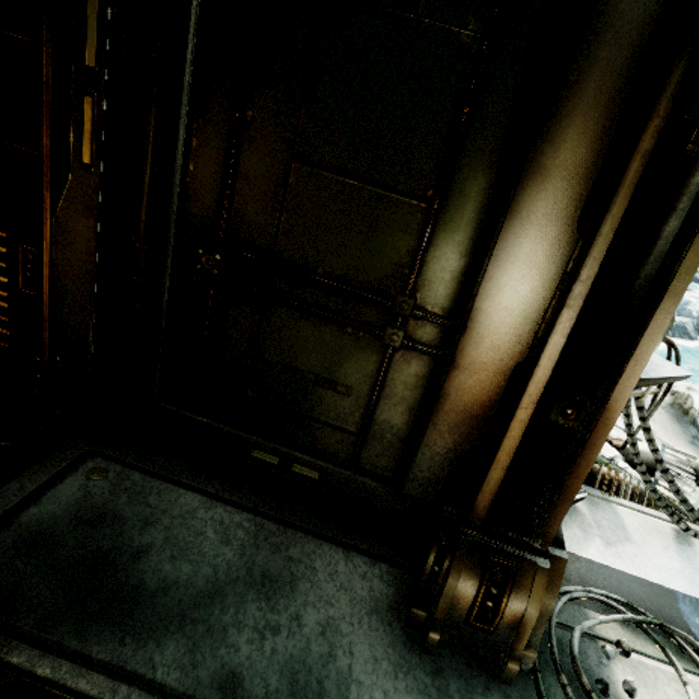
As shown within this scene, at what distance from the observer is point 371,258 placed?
1.70 meters

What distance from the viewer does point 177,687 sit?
150 cm

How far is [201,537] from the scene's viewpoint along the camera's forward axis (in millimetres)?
1947

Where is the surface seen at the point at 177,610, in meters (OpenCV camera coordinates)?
(-0.55, 0.84, 1.69)

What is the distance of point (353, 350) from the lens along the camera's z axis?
6.11ft

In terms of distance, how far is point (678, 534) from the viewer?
259 cm

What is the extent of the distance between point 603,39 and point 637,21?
9 centimetres

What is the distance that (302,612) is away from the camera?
69.5 inches

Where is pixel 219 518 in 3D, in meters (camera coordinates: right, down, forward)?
(-0.50, 0.67, 2.04)

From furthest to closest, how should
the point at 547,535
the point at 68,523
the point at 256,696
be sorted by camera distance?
the point at 68,523 > the point at 547,535 > the point at 256,696

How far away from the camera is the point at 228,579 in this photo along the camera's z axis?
1818 millimetres

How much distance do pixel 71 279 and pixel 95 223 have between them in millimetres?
279

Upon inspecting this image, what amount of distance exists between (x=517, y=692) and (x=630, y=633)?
66cm

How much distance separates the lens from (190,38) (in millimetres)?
1555

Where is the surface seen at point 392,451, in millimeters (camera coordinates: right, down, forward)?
(192, 408, 1998)

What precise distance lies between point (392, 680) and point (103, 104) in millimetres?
2165

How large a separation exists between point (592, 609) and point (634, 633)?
177mm

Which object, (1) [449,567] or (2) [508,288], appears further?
(1) [449,567]

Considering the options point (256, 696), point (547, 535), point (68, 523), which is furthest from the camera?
point (68, 523)

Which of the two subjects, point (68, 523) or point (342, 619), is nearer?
point (342, 619)

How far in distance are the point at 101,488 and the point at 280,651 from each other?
3.14 feet

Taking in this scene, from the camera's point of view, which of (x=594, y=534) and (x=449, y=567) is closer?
(x=449, y=567)

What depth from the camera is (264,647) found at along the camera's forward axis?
64.6 inches
